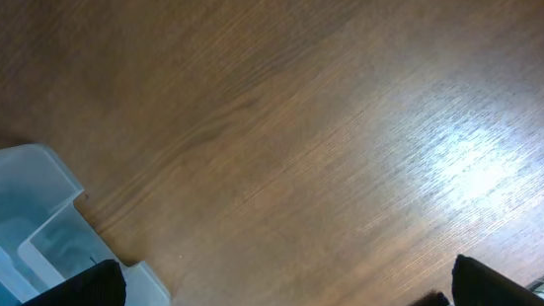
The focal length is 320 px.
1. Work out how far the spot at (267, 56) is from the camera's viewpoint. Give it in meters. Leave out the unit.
0.31
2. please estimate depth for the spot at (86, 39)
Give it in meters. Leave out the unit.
0.31
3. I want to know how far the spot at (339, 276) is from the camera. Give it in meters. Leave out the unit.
0.37
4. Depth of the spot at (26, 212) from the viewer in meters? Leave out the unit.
0.35
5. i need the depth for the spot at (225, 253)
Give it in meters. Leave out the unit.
0.37
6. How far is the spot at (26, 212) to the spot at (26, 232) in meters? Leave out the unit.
0.02
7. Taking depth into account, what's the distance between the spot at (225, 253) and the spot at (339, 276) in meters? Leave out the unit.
0.14
